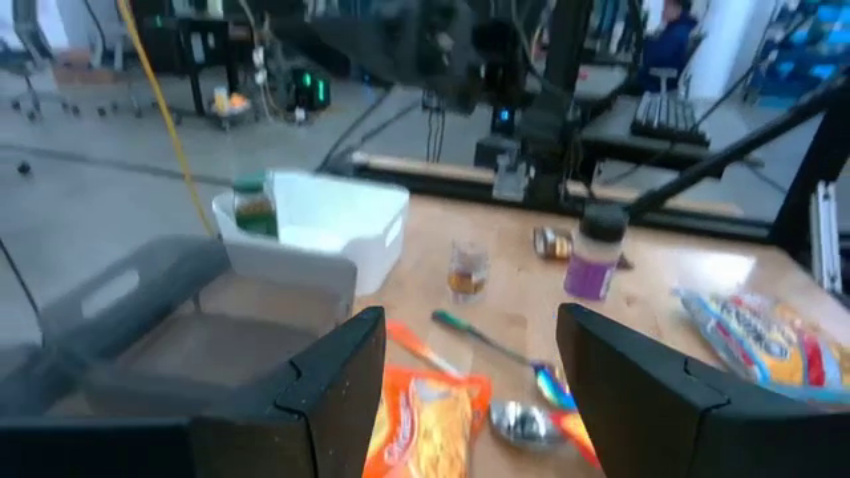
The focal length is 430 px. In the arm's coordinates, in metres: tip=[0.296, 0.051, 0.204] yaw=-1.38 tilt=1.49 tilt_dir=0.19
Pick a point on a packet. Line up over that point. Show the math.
Packet: at (425, 412)
Spot straight below the gripper: below the picture
Error right in the picture ≈ -0.002 m
Error up in the picture ≈ 0.130 m
Picture right, in the arm's axes = (cos(yaw), sin(yaw)) = (cos(-1.38), sin(-1.38)) = (0.190, -0.982)
Picture up, in the arm's axes = (-sin(yaw), cos(yaw)) = (0.982, 0.190)
Move = error right × picture right + error up × picture up = -0.002 × (0.190, -0.982) + 0.130 × (0.982, 0.190) = (0.127, 0.027) m
New position = tip + move = (0.296, 0.051) + (0.127, 0.027) = (0.423, 0.078) m
Length of the move = √(0.127² + 0.027²) = 0.130 m
Lined up before moving (within 0.02 m)? 0.130 ≥ 0.02, so no
